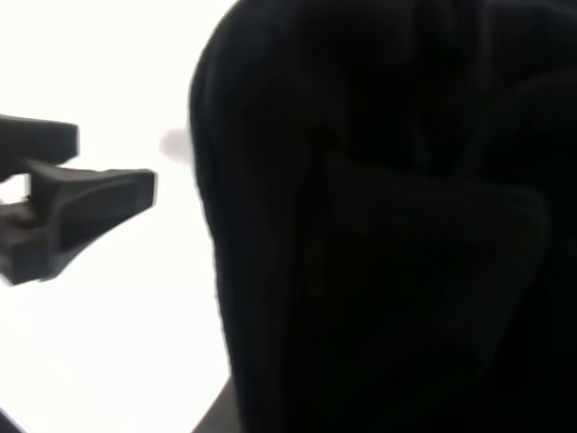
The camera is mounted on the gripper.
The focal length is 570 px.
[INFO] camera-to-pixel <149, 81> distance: 32.9 cm.
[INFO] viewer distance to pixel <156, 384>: 37.8 cm.
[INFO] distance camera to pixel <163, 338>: 36.8 cm.
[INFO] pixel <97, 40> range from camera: 35.1 cm.
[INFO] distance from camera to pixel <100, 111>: 36.2 cm.
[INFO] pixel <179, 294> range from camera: 35.0 cm.
